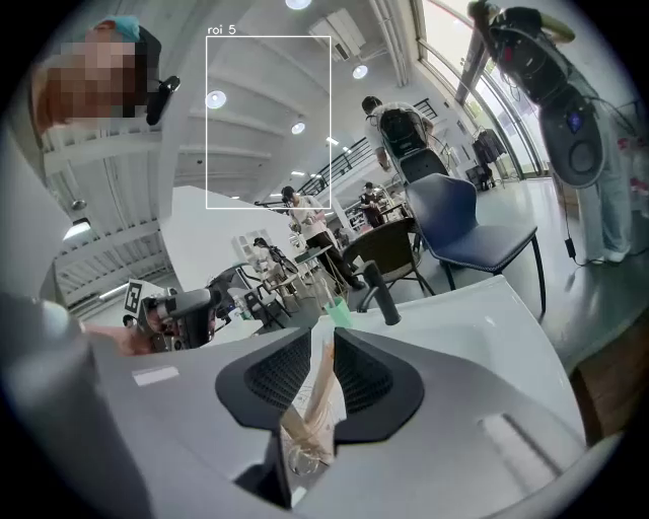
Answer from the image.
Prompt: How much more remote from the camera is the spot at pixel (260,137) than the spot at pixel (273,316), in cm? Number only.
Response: 279

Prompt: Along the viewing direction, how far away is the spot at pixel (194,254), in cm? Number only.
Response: 232

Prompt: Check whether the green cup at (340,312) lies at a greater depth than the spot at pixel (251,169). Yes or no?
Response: no

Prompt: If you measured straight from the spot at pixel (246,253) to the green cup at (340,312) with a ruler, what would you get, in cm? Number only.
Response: 361

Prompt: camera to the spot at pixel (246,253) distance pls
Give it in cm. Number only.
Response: 348

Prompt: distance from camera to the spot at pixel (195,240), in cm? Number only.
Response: 244

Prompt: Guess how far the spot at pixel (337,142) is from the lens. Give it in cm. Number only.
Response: 517

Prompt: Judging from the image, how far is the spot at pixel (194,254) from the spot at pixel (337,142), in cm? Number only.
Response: 591

